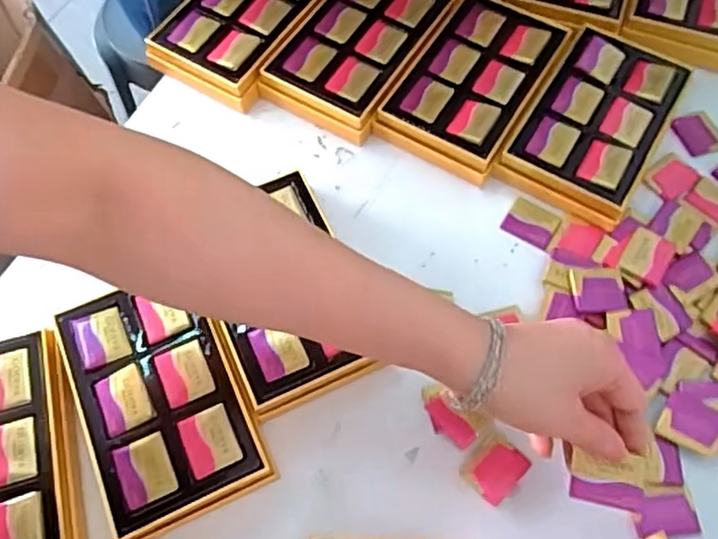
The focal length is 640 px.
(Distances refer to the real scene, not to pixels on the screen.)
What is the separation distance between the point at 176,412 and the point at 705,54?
528mm

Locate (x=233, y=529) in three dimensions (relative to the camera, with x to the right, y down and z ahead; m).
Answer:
(-0.082, 0.170, 0.416)

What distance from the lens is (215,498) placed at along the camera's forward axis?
40.1 centimetres

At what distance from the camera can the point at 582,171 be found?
49.6 centimetres

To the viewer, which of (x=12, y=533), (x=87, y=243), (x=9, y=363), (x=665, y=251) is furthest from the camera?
(x=665, y=251)

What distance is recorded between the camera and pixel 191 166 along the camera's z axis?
0.30 metres

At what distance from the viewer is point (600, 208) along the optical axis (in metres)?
0.49

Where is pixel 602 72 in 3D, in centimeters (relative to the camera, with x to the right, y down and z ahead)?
(20.5, -16.6, 53.6)

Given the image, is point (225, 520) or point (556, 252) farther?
point (556, 252)

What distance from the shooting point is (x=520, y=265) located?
49.3 centimetres

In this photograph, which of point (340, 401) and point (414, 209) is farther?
point (414, 209)

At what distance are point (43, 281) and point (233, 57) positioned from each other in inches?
9.73

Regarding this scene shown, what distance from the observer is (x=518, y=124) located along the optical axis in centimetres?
51.4

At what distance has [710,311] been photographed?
1.540 feet

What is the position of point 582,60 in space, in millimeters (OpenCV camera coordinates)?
(190, -178, 541)

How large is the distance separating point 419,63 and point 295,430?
1.045ft

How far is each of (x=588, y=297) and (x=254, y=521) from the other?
282mm

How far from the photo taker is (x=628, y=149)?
50.4cm

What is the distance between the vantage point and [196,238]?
29.5 centimetres

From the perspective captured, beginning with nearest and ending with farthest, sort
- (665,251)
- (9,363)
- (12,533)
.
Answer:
(12,533) → (9,363) → (665,251)

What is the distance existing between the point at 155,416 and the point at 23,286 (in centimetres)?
17.3

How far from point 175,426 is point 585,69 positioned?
0.43 m

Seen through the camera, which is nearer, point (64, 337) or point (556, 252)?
point (64, 337)
